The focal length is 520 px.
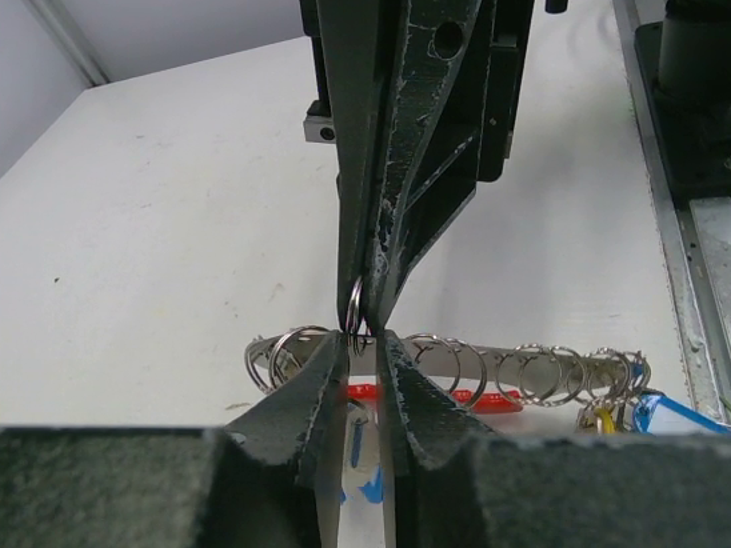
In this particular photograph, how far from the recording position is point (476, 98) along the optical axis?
0.168m

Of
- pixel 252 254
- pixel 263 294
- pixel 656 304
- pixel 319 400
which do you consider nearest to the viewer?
pixel 319 400

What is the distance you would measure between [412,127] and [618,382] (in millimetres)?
123

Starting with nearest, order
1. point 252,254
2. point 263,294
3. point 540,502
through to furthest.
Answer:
1. point 540,502
2. point 263,294
3. point 252,254

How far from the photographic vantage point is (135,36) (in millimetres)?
753

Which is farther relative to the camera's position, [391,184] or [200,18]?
[200,18]

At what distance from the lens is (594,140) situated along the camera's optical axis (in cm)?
35.7

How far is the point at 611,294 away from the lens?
10.85 inches

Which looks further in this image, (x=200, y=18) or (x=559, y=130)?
(x=200, y=18)

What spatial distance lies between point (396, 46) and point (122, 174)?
0.485 m

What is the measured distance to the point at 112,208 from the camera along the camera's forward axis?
0.503 metres

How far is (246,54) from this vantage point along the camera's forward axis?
0.659m

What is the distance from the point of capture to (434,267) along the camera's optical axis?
32.7 centimetres

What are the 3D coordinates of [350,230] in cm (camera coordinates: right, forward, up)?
(-0.4, 14.3, 1.2)

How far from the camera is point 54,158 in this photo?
2.070 ft

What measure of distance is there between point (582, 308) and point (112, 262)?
0.371 m

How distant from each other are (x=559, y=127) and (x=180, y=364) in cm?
31.1

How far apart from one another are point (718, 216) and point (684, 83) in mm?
96

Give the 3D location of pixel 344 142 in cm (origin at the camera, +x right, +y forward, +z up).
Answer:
(-0.6, 14.4, 3.6)

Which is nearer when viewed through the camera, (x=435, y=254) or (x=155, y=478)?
(x=155, y=478)

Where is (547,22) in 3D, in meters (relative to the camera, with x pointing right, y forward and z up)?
(0.167, 0.479, 0.232)

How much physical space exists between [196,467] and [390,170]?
11.6 centimetres

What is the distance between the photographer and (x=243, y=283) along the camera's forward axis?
0.372 m
